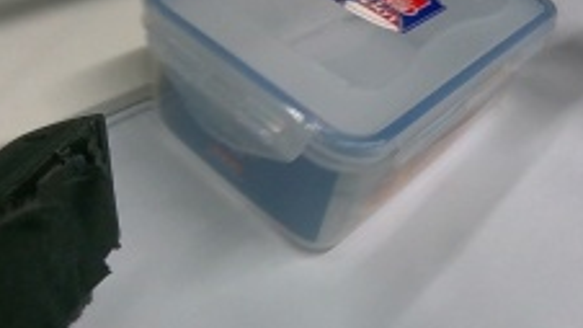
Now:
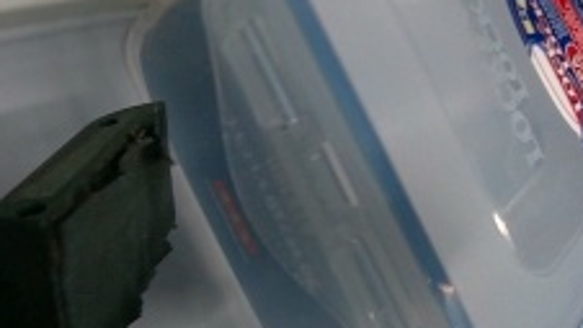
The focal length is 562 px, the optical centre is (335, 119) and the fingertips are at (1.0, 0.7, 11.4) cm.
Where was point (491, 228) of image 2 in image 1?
[328, 78]
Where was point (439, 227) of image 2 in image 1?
[283, 80]
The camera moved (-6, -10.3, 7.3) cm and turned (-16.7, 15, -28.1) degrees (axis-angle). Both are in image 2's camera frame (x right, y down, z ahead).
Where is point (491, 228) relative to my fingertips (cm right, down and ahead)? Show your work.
Match in image 1: (328, 78)
Lens distortion: small
With the camera's turn undone = (328, 78) rotated by (16.7, -15, 28.1) degrees = (242, -130)
Parallax in y = -130 − 228 = -358 px
Pixels from centre = -130 − 119 = -249 px
Depth = (focal length × move down − pixels from centre × move ahead) / parallax = (562 × (-10.3) − (-249) × 7.3) / (-358) = (-5788.6 − (-1817.7)) / (-358) = -3970.9 / (-358) = 11.1 cm
Right of the camera = (x − centre x) × depth / focal length = (491 − 335) × 11.1 / 562 = 3.1 cm
Down from the camera = (y − centre y) × depth / focal length = (228 − 119) × 11.1 / 562 = 2.2 cm
From the fingertips = (right, down, depth) − fingertips = (3.1, 2.2, 11.1) − (1.0, 0.7, 11.4) = (2.1, 1.5, -0.3) cm
Would the fingertips close on that exact spot? maybe
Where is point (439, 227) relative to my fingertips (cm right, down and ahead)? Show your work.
Match in image 1: (283, 80)
Lens distortion: small
With the camera's turn undone = (283, 80) rotated by (16.7, -15, 28.1) degrees = (195, -156)
Parallax in y = -156 − 227 = -383 px
Pixels from centre = -156 − 119 = -275 px
Depth = (focal length × move down − pixels from centre × move ahead) / parallax = (562 × (-10.3) − (-275) × 7.3) / (-383) = (-5788.6 − (-2007.5)) / (-383) = -3781.1 / (-383) = 9.9 cm
Right of the camera = (x − centre x) × depth / focal length = (439 − 335) × 9.9 / 562 = 1.8 cm
Down from the camera = (y − centre y) × depth / focal length = (227 − 119) × 9.9 / 562 = 1.9 cm
From the fingertips = (right, down, depth) − fingertips = (1.8, 1.9, 9.9) − (1.0, 0.7, 11.4) = (0.8, 1.2, -1.5) cm
Would the fingertips close on that exact spot? yes
